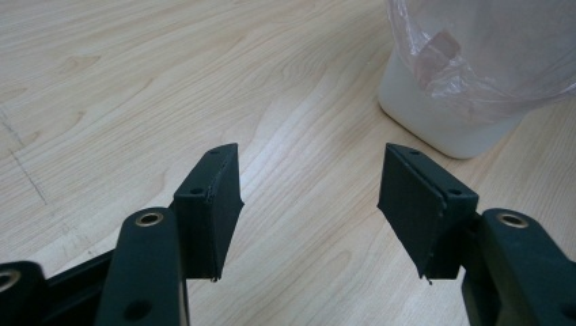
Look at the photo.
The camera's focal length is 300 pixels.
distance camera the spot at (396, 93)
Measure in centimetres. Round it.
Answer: That's 25 cm.
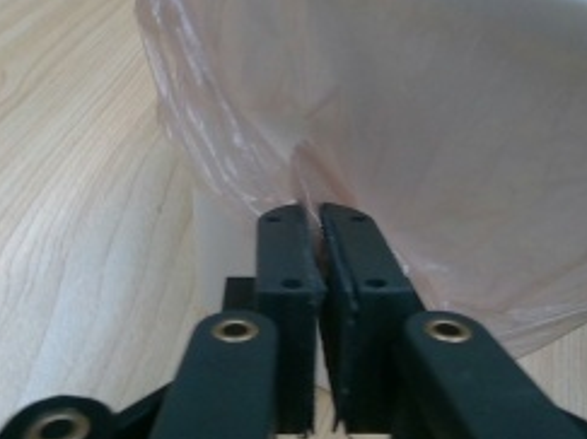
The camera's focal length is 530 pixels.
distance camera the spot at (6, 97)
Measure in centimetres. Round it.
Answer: That's 27 cm.
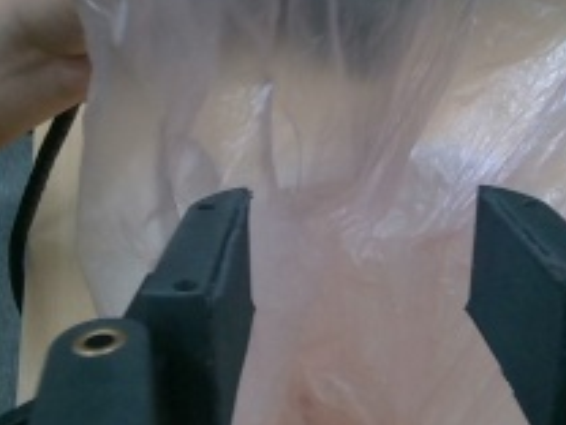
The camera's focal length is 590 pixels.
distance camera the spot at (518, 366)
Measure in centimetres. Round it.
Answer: That's 9 cm.
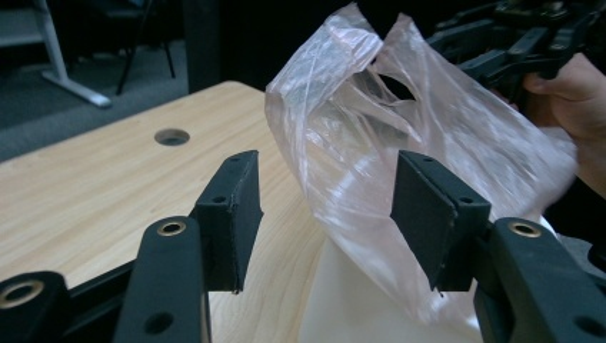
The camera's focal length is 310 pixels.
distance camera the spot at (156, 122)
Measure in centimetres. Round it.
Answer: That's 48 cm.
